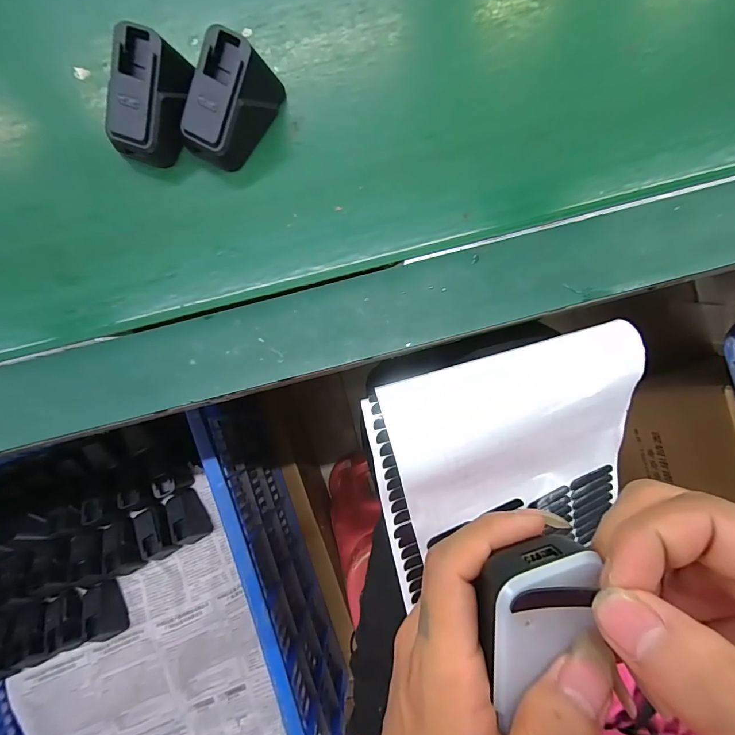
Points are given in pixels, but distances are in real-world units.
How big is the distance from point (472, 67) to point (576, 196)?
110 mm

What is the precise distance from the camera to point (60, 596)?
52.4cm

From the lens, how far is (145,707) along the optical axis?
528 millimetres

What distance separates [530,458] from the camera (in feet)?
0.89

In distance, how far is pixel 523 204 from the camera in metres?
0.26

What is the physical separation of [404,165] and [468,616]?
250mm

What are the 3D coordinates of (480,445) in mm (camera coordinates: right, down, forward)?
(71, 49, 249)

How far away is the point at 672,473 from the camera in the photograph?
70.9 centimetres

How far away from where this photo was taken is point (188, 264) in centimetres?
26.3

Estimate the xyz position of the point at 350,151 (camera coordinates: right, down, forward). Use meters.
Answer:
(-0.012, -0.145, 0.266)

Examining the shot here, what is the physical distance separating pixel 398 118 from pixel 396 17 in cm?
7.1

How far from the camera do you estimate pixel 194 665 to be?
0.53 metres

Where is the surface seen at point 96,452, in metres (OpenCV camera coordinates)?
(-0.369, 0.115, 0.542)

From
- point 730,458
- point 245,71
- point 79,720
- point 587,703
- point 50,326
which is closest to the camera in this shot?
point 587,703

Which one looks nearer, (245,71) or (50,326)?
(245,71)

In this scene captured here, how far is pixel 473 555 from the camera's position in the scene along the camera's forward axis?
0.473ft

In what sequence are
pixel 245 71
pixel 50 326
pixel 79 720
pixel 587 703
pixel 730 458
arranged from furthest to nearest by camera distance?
pixel 730 458 → pixel 79 720 → pixel 50 326 → pixel 245 71 → pixel 587 703

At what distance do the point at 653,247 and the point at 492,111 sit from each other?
13.6 cm

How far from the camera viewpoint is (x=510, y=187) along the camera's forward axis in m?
0.26

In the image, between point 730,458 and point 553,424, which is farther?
point 730,458

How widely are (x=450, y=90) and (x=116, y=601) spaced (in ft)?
2.24

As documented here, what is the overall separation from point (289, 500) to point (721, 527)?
27.01 inches

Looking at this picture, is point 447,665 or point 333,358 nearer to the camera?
point 447,665
